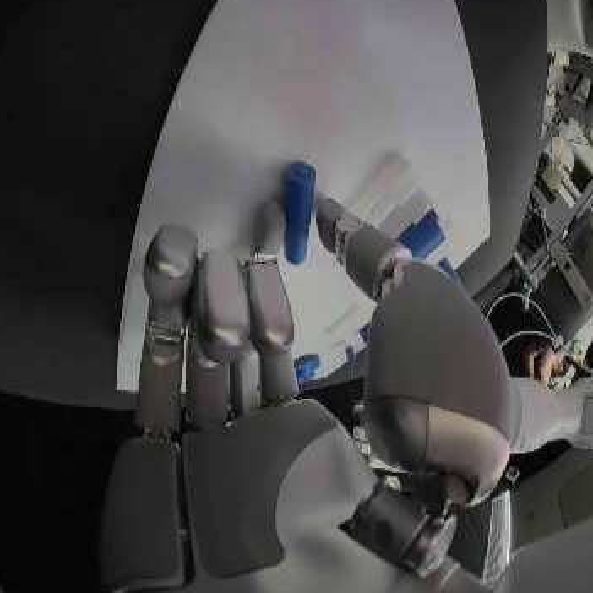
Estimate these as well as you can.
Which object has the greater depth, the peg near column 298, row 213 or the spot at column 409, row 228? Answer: the spot at column 409, row 228
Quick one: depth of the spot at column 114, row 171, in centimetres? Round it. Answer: about 8 centimetres
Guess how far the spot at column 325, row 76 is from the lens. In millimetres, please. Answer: about 78 millimetres
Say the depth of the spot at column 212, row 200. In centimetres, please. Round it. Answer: about 11 centimetres
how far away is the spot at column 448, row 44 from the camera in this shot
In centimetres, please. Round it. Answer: about 7 centimetres
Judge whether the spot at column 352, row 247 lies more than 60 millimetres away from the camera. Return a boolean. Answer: true
